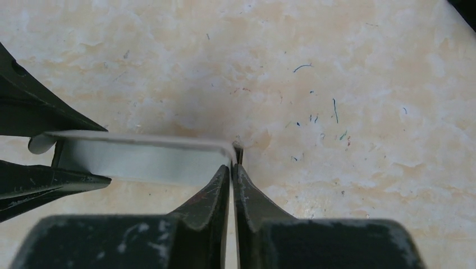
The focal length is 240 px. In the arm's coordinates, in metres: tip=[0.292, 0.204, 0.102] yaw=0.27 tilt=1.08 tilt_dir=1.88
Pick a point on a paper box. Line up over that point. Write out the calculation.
Paper box: at (146, 157)
Where the gripper would land: (240, 176)
Offset right in the picture ~ -0.059 m
Offset up in the picture ~ 0.008 m
Picture right, in the arm's axes = (cos(yaw), sin(yaw)) = (cos(0.27), sin(0.27)) = (0.964, 0.267)
Picture up, in the arm's axes = (-sin(yaw), cos(yaw)) = (-0.267, 0.964)
Move = offset right * picture right + offset up * picture up = -0.059 * (0.964, 0.267) + 0.008 * (-0.267, 0.964) = (-0.059, -0.008) m
Goal = tip + move = (0.292, 0.204) + (-0.059, -0.008) = (0.233, 0.196) m
Length of the move = sqrt((-0.059)**2 + (-0.008)**2) = 0.060 m
Already lined up (within 0.02 m)? 0.060 >= 0.02, so no
